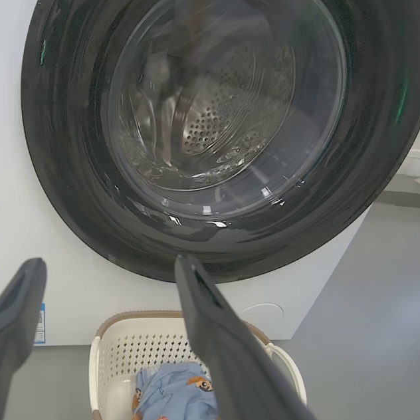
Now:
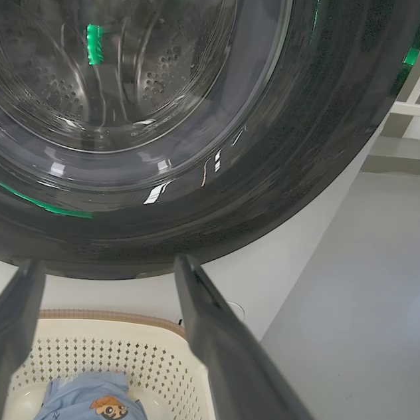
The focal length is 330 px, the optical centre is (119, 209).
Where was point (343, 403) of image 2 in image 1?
[358, 384]
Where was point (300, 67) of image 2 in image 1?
[344, 142]
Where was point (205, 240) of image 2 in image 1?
[274, 254]
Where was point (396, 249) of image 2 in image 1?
[381, 266]
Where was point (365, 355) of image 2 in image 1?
[369, 349]
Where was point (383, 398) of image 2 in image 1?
[387, 380]
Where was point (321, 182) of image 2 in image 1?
[354, 214]
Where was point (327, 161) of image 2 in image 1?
[358, 200]
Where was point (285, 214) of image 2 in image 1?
[329, 235]
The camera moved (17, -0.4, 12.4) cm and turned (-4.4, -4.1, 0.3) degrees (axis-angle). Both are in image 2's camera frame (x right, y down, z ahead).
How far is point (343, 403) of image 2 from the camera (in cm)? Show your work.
In image 1: (358, 384)
Lens distortion: too large to triangulate
Depth ≈ 48.0 cm
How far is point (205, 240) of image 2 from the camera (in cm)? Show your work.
In image 1: (274, 254)
Lens distortion: small
With the camera's turn undone = (274, 254) rotated by (4.4, 4.1, -0.3) degrees = (303, 229)
Disparity in x = 303 − 205 = 98 px
Pixels from centre = 303 − 119 = 184 px
Depth = (focal length × move right − pixels from centre × move ahead) / disparity = (330 × 17 − 184 × 12.4) / 98 = (5610 − 2281.6) / 98 = 3328.4 / 98 = 34.0 cm
